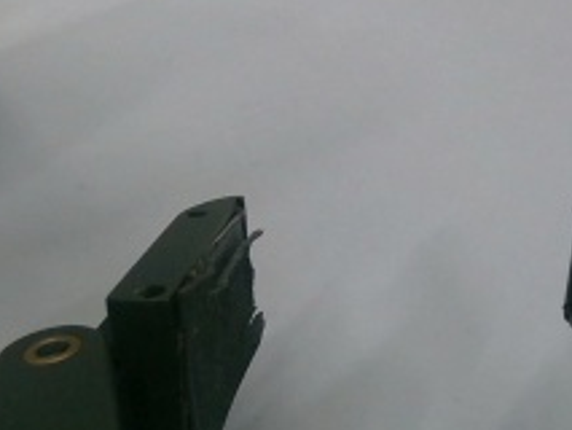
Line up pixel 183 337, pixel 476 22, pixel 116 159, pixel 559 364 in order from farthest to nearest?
pixel 476 22 > pixel 116 159 > pixel 559 364 > pixel 183 337

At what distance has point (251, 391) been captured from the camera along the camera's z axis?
119 millimetres

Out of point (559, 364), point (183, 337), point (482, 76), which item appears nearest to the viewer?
point (183, 337)

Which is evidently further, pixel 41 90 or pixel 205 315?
pixel 41 90

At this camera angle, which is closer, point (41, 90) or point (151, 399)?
point (151, 399)

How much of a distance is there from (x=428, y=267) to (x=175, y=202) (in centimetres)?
6.4

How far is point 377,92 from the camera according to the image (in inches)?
7.12

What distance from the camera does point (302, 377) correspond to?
4.77 inches

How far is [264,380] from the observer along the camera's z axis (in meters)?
0.120

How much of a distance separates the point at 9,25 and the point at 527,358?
0.172 metres

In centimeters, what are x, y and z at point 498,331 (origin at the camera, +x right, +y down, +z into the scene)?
(5.0, 2.7, 12.9)

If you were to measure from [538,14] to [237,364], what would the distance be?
191 millimetres

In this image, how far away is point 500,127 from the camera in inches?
6.89

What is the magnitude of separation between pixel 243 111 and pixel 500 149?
0.076 metres

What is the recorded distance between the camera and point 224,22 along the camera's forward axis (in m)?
0.197

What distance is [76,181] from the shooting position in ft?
0.497

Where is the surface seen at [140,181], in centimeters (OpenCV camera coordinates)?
(-3.5, -0.8, 15.3)

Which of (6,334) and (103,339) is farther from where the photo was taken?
(6,334)

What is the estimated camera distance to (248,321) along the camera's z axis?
0.330ft

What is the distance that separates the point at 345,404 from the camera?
0.386 feet

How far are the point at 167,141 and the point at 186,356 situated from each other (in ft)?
0.317

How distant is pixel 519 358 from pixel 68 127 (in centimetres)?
12.8

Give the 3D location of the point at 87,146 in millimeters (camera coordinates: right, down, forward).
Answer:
(-50, -17, 159)
